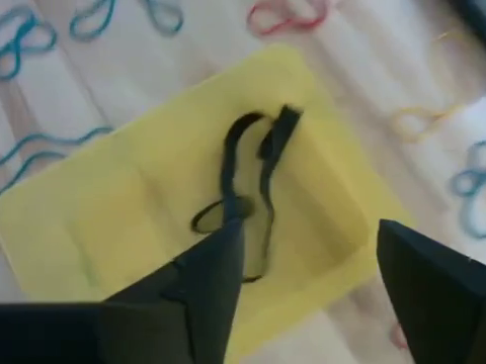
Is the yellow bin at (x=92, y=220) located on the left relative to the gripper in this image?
Yes
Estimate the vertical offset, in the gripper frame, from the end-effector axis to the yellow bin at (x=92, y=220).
Down 3.2in
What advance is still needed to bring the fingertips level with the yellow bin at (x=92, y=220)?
6.5in
